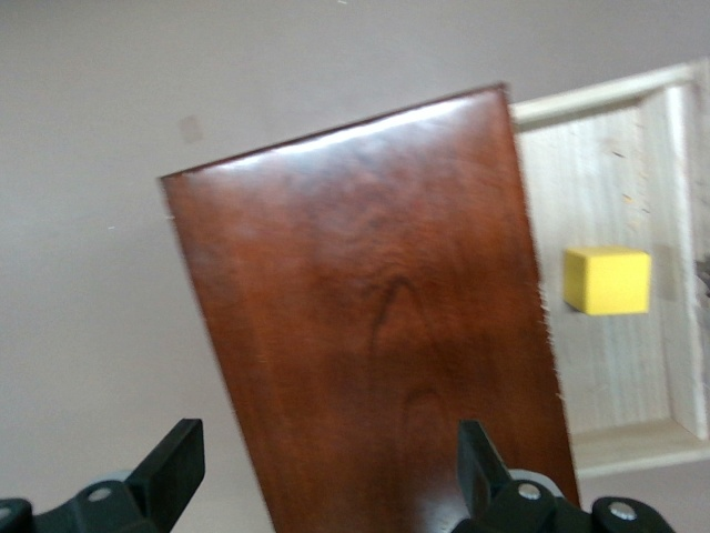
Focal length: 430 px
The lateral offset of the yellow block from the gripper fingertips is 8.2 inches right.
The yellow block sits 13.5 inches from the camera.
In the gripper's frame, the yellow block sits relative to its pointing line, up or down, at 1.6 inches up.
